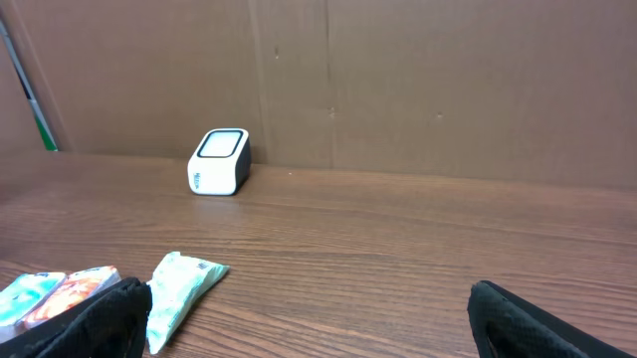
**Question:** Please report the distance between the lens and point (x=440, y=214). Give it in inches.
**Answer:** about 19.1 inches

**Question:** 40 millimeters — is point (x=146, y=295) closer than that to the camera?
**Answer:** no

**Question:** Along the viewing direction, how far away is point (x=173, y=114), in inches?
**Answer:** about 29.1 inches

